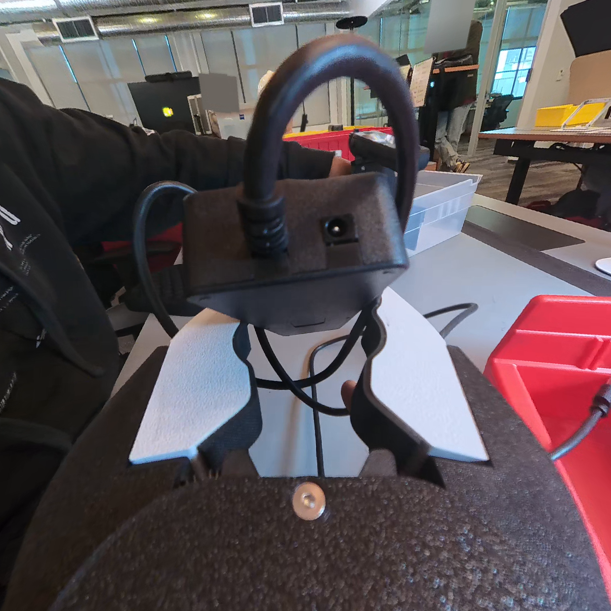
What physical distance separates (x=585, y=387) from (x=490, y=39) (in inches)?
258.07

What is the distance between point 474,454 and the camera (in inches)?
2.37

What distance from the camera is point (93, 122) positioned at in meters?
0.356

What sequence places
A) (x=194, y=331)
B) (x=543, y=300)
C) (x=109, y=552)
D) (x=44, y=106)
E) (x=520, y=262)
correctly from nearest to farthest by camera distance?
(x=109, y=552) → (x=194, y=331) → (x=543, y=300) → (x=44, y=106) → (x=520, y=262)

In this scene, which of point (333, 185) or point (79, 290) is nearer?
point (333, 185)

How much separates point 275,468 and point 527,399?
175 millimetres

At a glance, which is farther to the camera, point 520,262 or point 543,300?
point 520,262

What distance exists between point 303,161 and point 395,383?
446 millimetres

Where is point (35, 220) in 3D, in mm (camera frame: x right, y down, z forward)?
(-279, -88, 291)

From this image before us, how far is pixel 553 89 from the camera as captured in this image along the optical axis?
3778 mm

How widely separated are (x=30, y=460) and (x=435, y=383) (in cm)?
29.1

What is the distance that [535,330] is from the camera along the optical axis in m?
0.178

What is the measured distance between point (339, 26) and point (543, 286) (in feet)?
16.678

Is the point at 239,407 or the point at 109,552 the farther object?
the point at 239,407

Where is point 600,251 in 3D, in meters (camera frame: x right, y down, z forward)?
(0.448, -0.082, 0.413)

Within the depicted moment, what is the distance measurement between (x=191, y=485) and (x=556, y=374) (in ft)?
0.778

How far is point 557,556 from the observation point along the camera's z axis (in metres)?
0.045

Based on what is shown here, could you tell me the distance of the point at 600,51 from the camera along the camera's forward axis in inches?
53.68

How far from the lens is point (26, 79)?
190.17 inches

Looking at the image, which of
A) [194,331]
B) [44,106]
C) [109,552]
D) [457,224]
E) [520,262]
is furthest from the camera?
[457,224]

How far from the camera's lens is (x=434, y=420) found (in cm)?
6.7

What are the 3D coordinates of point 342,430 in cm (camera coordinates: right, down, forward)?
(3.0, 10.1, 22.2)

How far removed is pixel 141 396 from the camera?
0.074m
